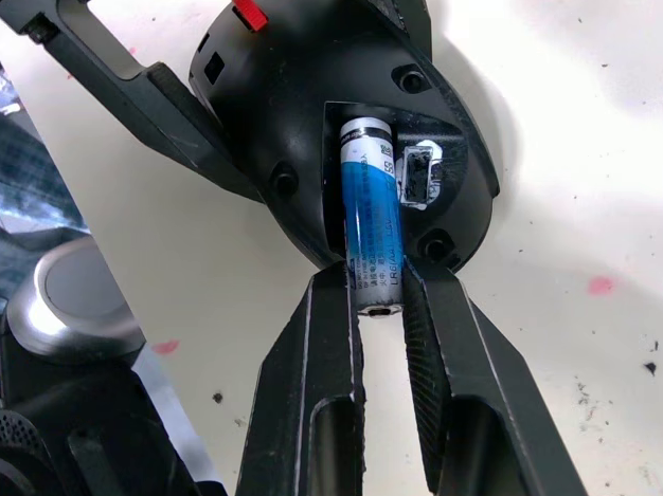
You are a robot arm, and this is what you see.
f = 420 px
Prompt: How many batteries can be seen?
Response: Just one

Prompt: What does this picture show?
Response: Two black gripper jaws are at a blue and white battery that lies partly in a slot of a rounded black device on a white, marked surface.

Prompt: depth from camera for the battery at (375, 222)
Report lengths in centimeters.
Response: about 9.5 cm

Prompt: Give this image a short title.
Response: Gripper handling a battery

